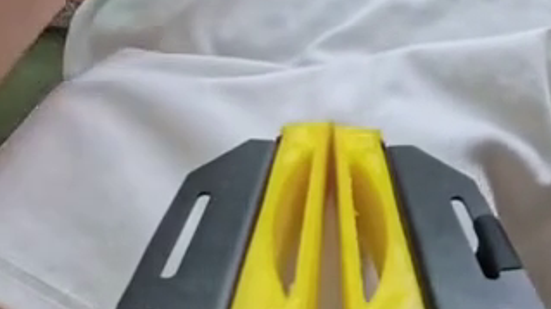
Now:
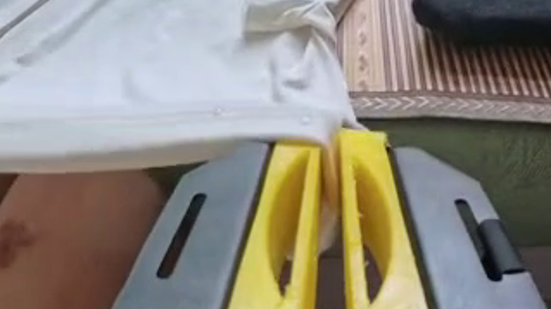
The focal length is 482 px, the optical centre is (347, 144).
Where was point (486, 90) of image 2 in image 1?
out of view
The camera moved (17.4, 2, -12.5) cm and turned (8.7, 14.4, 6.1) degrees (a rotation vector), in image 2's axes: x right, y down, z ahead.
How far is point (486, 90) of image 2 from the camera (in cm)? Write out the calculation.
In image 1: out of view, so can't triangulate
Depth by eye ≈ 44.0 cm
